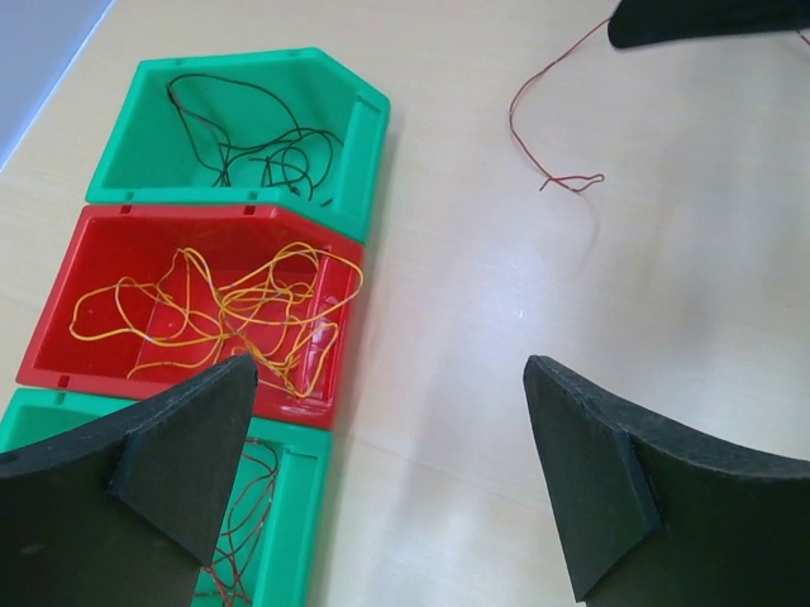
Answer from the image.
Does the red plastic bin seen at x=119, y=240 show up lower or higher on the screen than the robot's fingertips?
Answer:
Higher
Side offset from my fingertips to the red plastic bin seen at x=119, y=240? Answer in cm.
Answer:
Left: 18.9 centimeters
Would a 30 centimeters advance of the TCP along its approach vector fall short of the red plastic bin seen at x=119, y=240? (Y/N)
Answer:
N
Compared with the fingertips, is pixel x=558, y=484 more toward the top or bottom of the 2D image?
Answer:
Bottom
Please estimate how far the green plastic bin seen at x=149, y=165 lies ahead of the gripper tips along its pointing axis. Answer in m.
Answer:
0.228 meters
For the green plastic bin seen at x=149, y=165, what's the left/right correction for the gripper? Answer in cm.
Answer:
Left: 18.2 centimeters
